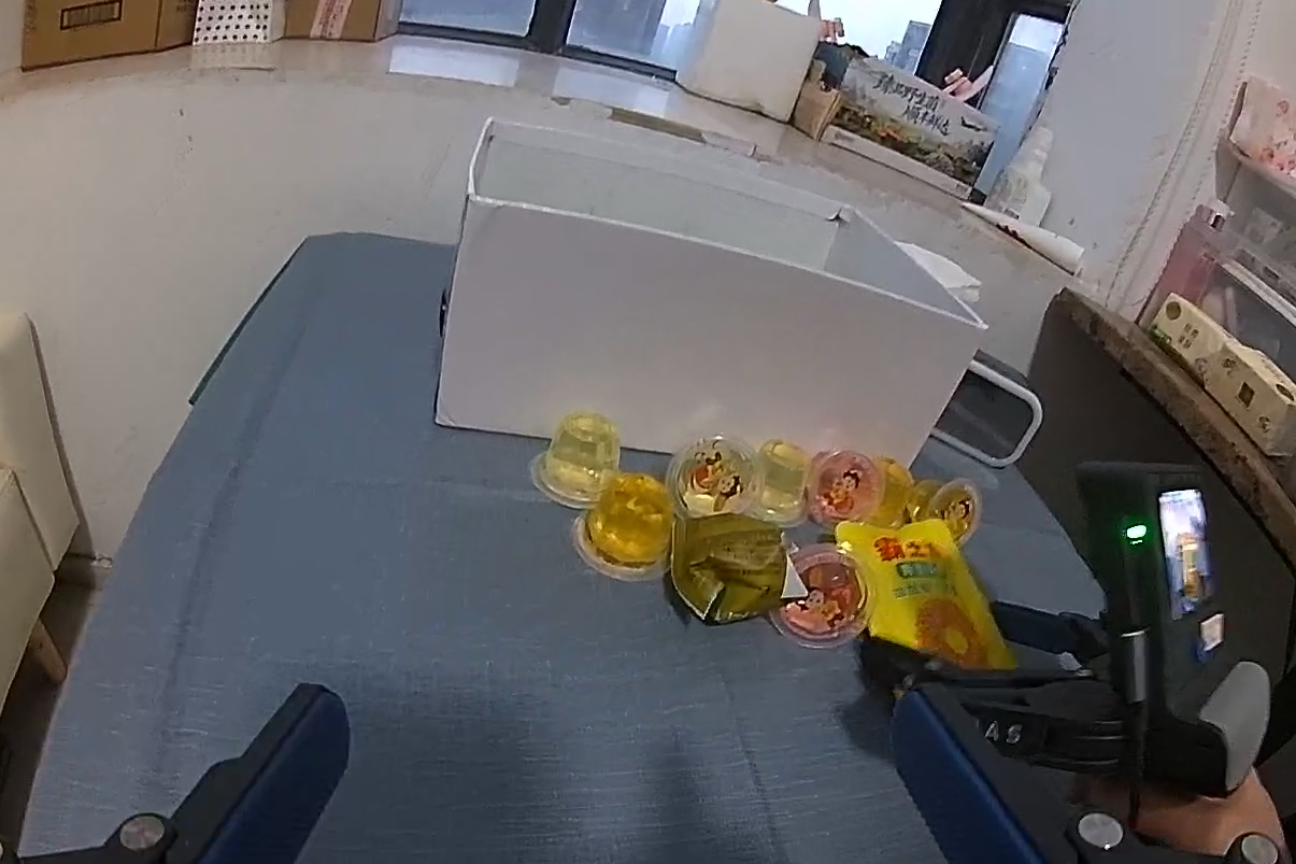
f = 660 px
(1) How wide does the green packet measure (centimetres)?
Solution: 4.8 cm
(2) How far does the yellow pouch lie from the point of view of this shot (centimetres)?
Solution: 29.1 cm
